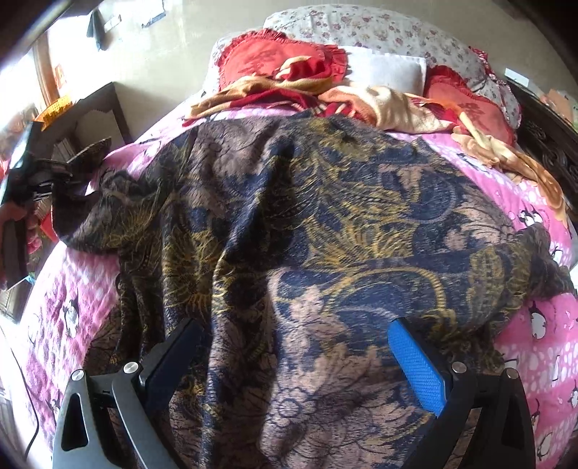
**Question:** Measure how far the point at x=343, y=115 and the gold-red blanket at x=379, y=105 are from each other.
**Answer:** around 6.8 cm

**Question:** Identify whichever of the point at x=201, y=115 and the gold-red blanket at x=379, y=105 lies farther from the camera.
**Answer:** the point at x=201, y=115

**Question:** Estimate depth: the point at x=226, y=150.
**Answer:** around 20.7 cm

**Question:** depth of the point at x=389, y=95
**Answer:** around 23.3 cm

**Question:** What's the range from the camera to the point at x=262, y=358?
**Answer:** around 14.6 cm

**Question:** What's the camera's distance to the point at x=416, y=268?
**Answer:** around 12.3 cm

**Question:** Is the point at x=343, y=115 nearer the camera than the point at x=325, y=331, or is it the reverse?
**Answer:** the point at x=325, y=331

